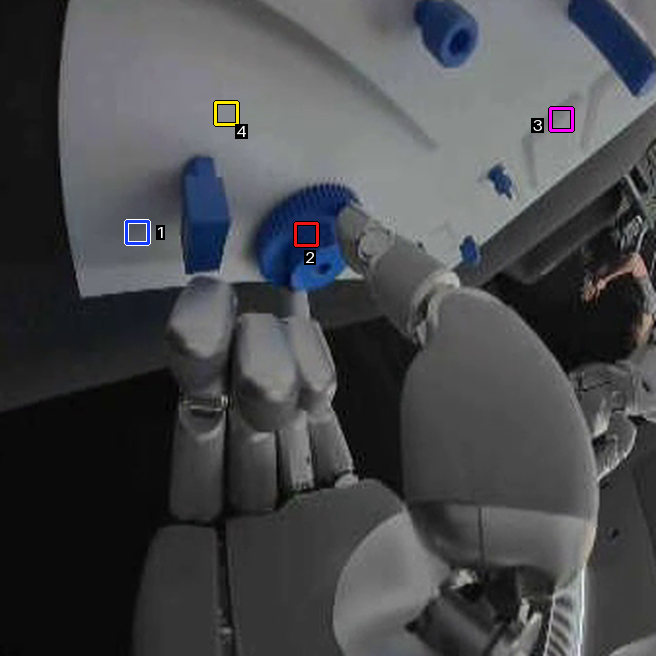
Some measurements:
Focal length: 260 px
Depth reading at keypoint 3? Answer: Keypoint 3 sits 4 inches from the camera.
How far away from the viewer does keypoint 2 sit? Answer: Relative to the camera, keypoint 2 sits at a depth of 5 inches.
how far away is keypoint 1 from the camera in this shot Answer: Keypoint 1 has a depth from the camera of 3 inches.
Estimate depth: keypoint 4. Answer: The distance between the camera and keypoint 4 comes out to 3 inches.
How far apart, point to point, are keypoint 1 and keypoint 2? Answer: The distance of keypoint 1 from keypoint 2 is about 3 inches.
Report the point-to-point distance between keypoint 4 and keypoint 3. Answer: Measured in 3D, the distance from keypoint 4 to keypoint 3 is 8 inches.
